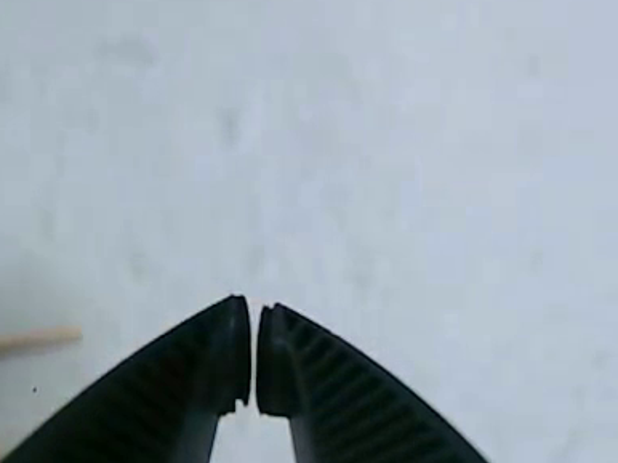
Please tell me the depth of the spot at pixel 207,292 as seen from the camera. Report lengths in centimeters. ~23.1 centimetres
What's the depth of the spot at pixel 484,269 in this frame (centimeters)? ~24.8 centimetres
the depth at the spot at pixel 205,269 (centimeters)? ~23.3 centimetres
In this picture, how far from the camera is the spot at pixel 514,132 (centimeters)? ~27.0 centimetres
